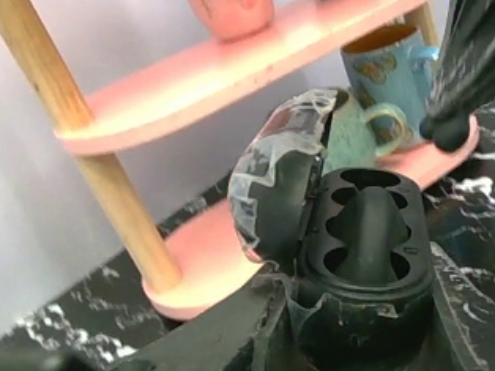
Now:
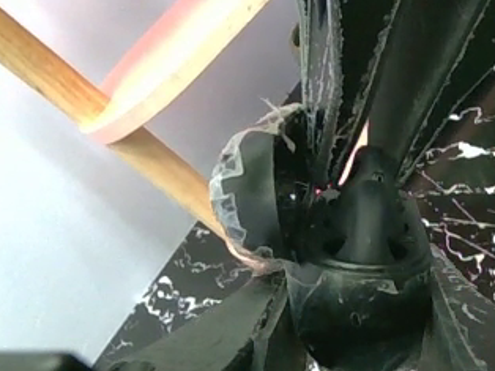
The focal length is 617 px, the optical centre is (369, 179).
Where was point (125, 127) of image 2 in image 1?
[106, 145]
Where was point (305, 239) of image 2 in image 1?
moved
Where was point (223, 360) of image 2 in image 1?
on the gripper
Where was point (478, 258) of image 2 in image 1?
hidden
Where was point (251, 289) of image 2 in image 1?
on the gripper
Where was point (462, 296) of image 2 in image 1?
on the gripper
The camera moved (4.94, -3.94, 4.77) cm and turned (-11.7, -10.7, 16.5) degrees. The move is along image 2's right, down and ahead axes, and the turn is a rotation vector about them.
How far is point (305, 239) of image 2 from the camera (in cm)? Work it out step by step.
In image 1: it moved, so can't triangulate
Depth ≈ 11.2 cm
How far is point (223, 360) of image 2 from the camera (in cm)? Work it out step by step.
In image 1: it moves with the camera, so can't triangulate
Depth ≈ 7.5 cm
